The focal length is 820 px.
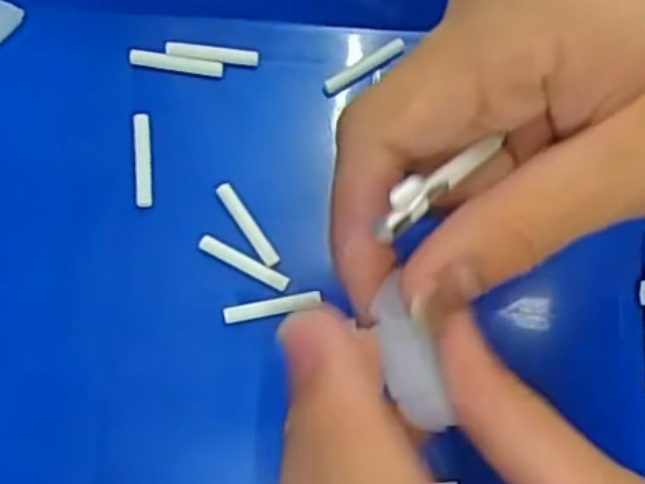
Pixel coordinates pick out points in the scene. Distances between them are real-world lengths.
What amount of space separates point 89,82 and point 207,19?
0.160ft

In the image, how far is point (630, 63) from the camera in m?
0.175

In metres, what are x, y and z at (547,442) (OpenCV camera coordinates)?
(0.049, 0.044, 0.180)

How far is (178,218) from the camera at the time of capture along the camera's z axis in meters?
0.290

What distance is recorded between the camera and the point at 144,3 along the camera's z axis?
0.304 meters

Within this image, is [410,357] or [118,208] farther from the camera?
[118,208]

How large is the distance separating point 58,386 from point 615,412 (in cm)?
19.2

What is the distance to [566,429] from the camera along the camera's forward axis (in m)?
0.182

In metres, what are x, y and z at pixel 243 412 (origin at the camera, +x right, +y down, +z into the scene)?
(-0.027, 0.058, 0.278)

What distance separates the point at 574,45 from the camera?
17.3cm

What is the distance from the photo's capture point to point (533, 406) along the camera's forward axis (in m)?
0.184

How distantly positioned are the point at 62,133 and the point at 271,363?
11.2cm

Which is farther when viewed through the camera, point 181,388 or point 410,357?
point 181,388

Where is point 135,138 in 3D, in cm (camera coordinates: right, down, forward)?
(-6.7, -3.7, 29.5)

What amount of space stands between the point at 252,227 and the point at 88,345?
0.231 feet

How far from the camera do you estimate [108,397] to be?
282mm

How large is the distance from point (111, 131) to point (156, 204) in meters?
0.032

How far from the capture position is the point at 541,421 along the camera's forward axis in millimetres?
182

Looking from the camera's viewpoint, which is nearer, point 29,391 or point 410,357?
point 410,357

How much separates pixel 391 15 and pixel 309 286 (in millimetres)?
105

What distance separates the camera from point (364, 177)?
0.609 ft
